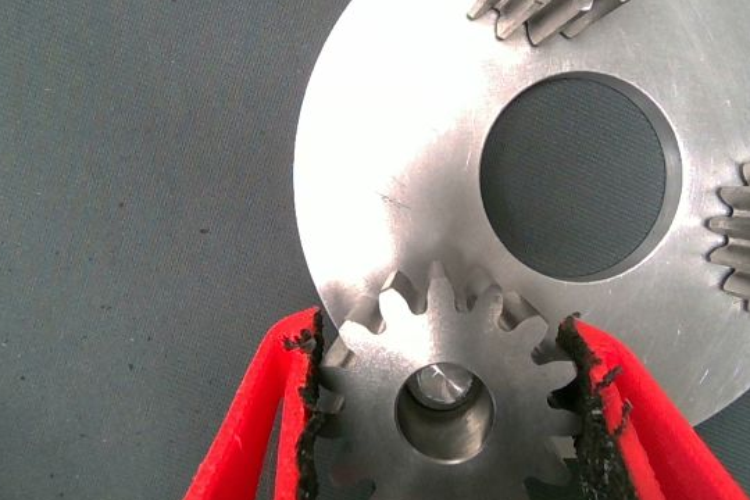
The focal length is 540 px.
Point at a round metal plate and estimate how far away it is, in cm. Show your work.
Position in the image: (713, 50)
Edge pixels: (317, 65), (740, 181)
Apparent size = √((740 − 317)² + (181 − 65)²) = 439 px
Actual size ≈ 10.6 cm
Distance = focal length × actual size / apparent size = 540 × 10.6 / 439 = 13.0 cm
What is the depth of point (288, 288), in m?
0.133
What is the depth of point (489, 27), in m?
0.127
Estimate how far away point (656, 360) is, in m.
0.132
